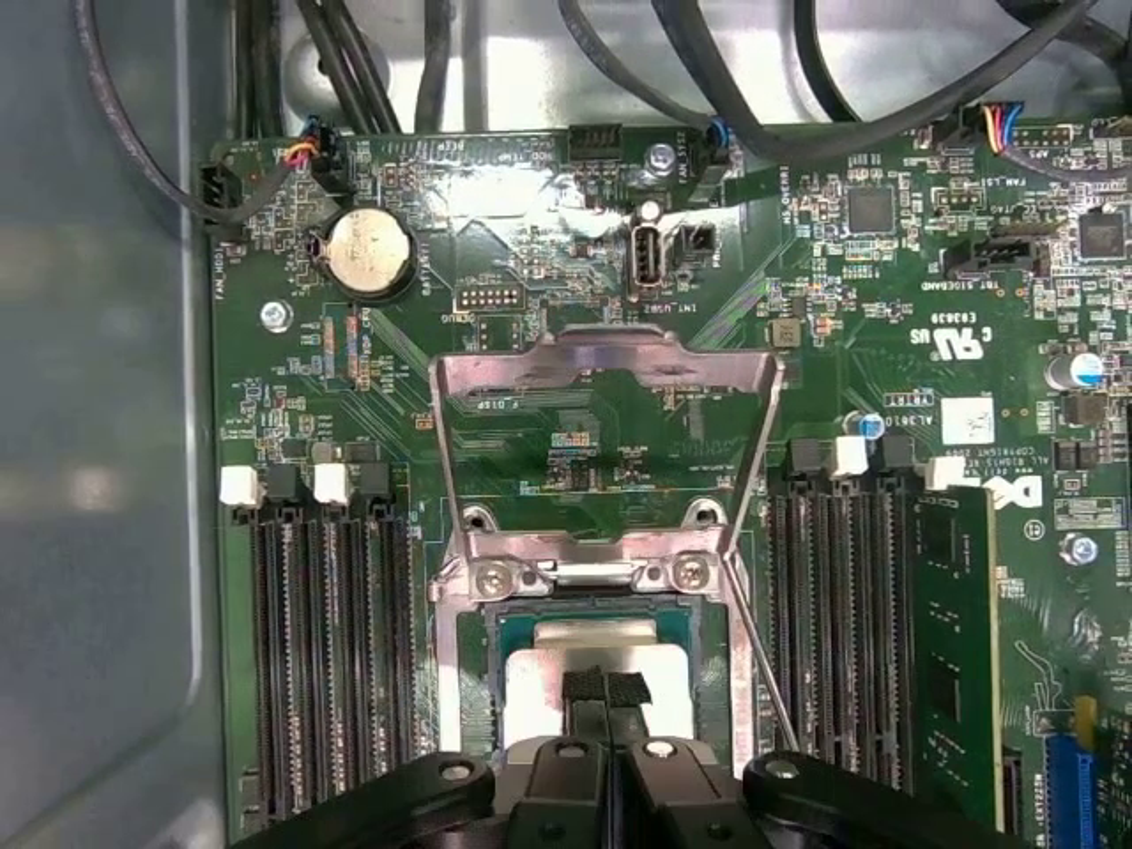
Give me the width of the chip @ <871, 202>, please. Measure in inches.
0.5 in

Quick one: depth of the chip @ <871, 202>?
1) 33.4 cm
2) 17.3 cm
2)

